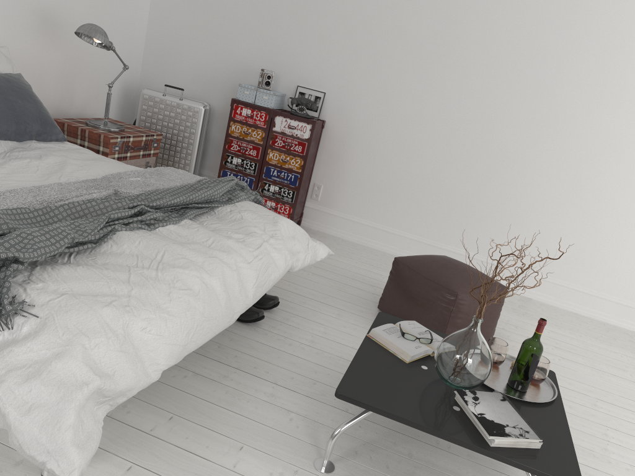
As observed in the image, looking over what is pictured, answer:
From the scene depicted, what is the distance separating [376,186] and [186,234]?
252 centimetres

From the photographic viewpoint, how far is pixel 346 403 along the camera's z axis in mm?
2376

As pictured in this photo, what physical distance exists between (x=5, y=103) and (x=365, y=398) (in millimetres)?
2512

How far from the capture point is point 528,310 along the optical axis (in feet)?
13.6

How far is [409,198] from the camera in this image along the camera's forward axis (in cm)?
457

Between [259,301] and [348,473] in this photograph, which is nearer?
[348,473]

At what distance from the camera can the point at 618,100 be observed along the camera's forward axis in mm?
3977

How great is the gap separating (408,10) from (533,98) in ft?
3.82

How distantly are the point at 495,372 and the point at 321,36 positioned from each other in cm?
321

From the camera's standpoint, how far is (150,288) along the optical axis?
1827 mm

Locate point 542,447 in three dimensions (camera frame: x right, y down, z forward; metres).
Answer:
(0.75, 0.70, 1.83)

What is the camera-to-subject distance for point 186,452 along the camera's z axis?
1866mm

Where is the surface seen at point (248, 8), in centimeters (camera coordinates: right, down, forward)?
(-58, -193, 462)

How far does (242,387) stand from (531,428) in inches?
44.6

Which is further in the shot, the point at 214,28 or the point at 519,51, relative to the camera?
the point at 214,28

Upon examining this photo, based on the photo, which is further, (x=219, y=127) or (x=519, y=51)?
(x=219, y=127)

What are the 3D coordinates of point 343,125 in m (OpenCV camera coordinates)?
(0.22, -0.94, 4.60)

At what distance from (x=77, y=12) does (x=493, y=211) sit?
3.54 m

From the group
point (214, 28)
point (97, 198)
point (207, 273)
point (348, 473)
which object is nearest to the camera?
point (348, 473)

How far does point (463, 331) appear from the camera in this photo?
2038 millimetres

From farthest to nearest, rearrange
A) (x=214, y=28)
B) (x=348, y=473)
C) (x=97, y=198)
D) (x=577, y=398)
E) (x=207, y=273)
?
(x=214, y=28) → (x=577, y=398) → (x=97, y=198) → (x=207, y=273) → (x=348, y=473)

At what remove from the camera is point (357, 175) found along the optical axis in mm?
4652

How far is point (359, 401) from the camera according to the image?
72.2 inches
